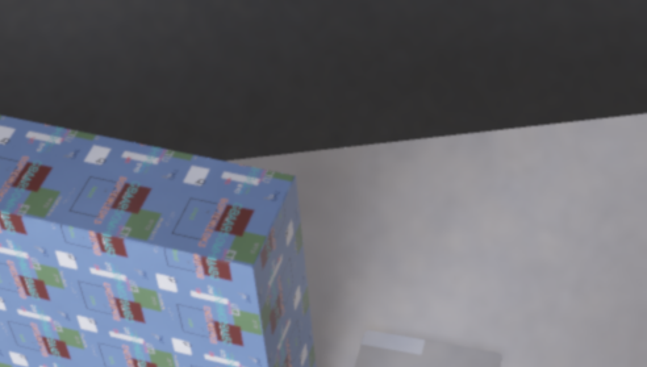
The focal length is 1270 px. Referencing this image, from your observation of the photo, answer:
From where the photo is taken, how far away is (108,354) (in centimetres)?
64.8

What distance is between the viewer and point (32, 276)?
61.6 centimetres

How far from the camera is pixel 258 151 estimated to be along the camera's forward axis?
123.0cm

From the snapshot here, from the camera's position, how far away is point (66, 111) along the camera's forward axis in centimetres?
116.6

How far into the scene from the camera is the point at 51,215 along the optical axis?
0.580 m

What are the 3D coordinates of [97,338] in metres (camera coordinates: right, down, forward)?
(-0.112, 0.077, 0.640)

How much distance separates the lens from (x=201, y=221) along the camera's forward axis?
572 mm

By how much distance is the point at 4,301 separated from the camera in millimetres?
642

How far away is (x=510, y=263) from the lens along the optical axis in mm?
813

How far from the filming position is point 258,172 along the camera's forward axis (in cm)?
59.1
